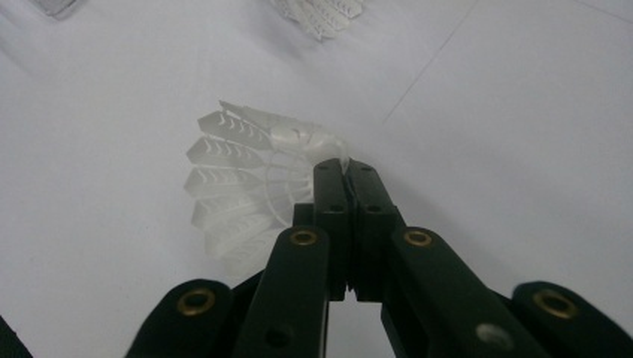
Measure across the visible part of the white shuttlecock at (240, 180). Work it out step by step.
Real span: about 7.3 cm
Edge pixels: (201, 229), (292, 118)
Span in pixels = sqrt((292 - 201)^2 + (229 - 118)^2) = 144 px
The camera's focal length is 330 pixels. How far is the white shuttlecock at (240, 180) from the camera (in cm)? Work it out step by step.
Depth = focal length * real span / span in pixels = 330 * 7.3 / 144 = 16.7 cm
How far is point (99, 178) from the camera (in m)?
0.191
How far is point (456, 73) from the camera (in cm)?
18.8
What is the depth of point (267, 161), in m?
0.159
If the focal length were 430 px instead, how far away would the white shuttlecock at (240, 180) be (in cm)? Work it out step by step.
Depth = focal length * real span / span in pixels = 430 * 7.3 / 144 = 21.8 cm
